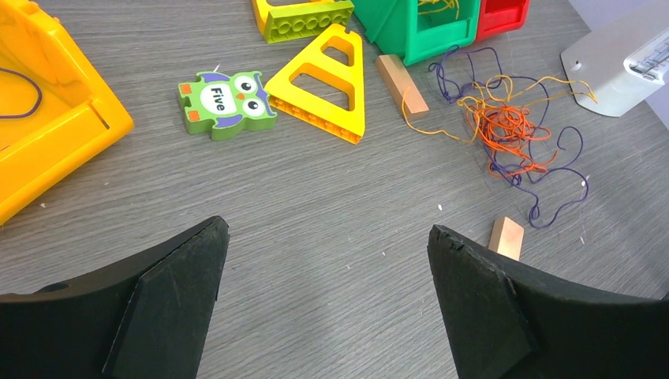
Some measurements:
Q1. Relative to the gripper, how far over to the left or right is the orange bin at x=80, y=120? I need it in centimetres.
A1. left by 14.9 centimetres

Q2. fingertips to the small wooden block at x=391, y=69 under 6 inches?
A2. no

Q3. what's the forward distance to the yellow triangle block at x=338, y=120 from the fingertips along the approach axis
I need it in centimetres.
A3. around 16.1 centimetres

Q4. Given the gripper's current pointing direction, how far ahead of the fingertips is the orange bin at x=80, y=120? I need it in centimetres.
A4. around 8.0 centimetres

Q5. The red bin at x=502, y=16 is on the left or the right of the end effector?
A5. right

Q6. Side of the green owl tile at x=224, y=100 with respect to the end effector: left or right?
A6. left

